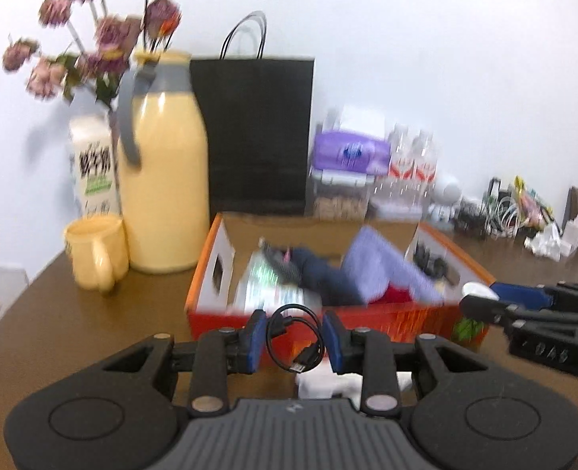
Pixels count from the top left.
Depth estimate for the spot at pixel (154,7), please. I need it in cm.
About 31.6 centimetres
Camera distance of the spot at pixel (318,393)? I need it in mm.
About 209 millimetres
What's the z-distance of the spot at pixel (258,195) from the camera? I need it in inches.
About 21.0 inches
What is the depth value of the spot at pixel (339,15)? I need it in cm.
About 50.9 centimetres
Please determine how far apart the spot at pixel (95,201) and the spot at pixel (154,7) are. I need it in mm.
About 331 millimetres
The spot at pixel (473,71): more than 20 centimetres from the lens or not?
Yes
